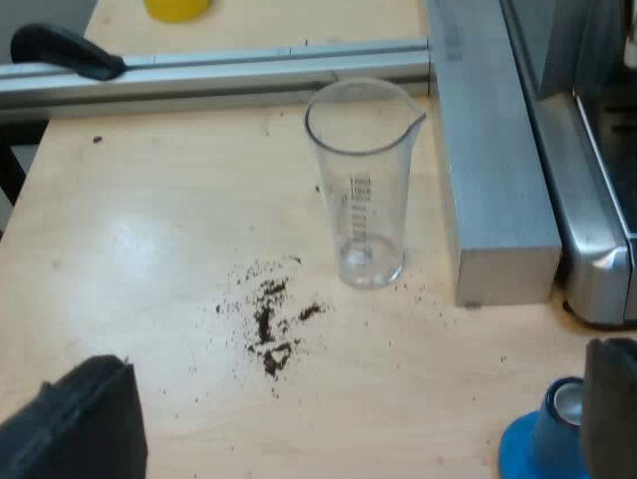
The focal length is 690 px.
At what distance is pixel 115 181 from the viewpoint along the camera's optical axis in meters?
0.48

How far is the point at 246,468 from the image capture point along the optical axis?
0.34 m

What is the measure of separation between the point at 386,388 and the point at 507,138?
160mm

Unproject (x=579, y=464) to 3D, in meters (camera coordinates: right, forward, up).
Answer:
(0.107, 0.281, -0.092)

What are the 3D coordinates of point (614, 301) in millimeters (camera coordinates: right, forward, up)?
(150, 348, -31)

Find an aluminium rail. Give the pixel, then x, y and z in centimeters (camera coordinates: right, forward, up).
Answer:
(198,68), at (-8.7, 50.9, 12.4)

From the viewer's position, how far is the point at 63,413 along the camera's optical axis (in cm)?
9.5

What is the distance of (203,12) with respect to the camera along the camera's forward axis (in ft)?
1.98

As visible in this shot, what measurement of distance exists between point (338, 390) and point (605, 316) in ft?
0.47

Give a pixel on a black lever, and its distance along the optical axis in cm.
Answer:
(66, 50), 50.6 cm

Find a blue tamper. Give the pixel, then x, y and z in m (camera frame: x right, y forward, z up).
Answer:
(543, 452), at (0.095, 0.289, -0.089)

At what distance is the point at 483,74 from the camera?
43.7cm

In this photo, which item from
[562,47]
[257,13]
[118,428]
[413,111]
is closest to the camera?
[118,428]

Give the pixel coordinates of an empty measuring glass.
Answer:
[362,182]

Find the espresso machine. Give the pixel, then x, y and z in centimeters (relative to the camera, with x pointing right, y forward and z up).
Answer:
(626, 136), at (17.2, 38.4, 5.7)

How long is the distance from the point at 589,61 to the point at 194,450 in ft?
1.00

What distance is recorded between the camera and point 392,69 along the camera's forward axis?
1.614ft

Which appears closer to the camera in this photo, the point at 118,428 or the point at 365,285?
the point at 118,428

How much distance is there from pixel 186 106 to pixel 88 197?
101mm

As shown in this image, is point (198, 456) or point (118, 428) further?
point (198, 456)

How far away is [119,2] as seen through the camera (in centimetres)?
62.6

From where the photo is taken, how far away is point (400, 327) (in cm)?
38.4
